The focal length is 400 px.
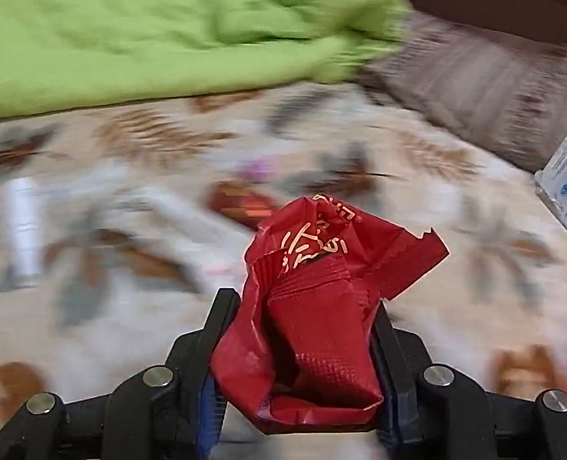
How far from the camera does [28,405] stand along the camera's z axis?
0.067m

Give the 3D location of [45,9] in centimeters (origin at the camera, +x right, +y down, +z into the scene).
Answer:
(-33.7, -29.7, 42.2)

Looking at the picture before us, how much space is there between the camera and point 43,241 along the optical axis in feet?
0.899

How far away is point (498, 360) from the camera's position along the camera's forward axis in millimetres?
258

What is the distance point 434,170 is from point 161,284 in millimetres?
360

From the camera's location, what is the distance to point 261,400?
77 millimetres

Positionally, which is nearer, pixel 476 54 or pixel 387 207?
pixel 387 207

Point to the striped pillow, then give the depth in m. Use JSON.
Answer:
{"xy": [529, 89], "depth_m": 0.556}

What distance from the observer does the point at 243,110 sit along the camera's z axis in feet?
1.712

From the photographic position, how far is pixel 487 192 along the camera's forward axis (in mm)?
453

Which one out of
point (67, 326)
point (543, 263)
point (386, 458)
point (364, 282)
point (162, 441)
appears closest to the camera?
point (162, 441)

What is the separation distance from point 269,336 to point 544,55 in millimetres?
795

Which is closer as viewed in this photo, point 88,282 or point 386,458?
point 386,458

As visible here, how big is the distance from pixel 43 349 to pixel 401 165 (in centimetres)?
42.0

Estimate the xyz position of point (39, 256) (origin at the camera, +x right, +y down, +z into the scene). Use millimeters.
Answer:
(-180, 23, 256)

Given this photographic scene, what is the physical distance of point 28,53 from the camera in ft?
1.330

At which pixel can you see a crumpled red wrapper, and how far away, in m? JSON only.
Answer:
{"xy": [314, 304], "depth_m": 0.095}

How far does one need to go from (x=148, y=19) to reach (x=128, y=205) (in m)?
0.367

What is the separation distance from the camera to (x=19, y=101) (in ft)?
1.285

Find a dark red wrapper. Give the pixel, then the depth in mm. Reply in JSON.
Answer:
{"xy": [239, 203], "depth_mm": 341}

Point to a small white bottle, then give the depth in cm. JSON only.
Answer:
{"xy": [23, 232], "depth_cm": 25.0}
